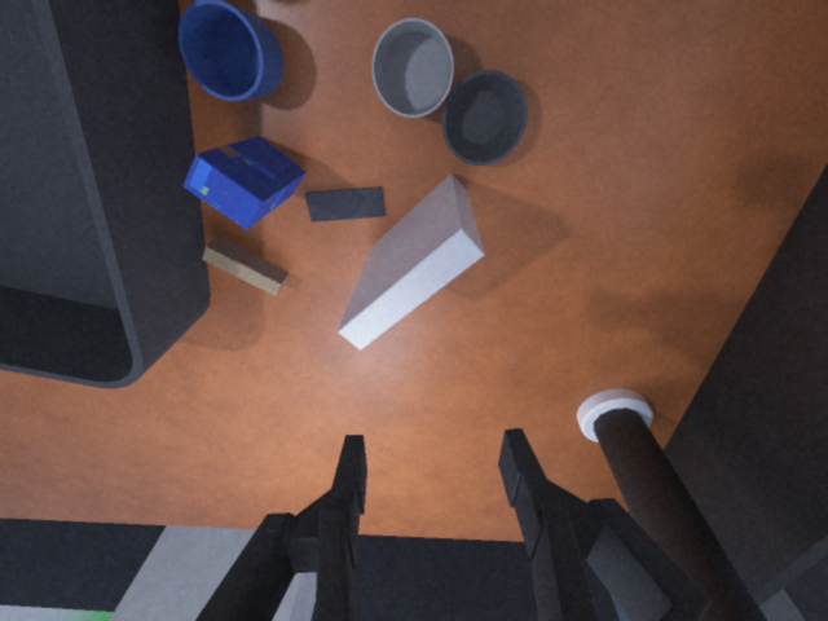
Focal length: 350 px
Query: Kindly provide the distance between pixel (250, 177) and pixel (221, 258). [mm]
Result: 131
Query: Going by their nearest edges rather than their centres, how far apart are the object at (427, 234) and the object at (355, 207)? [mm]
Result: 13
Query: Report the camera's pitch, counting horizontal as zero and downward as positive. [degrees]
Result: 57
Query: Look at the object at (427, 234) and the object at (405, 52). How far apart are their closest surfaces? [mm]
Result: 55
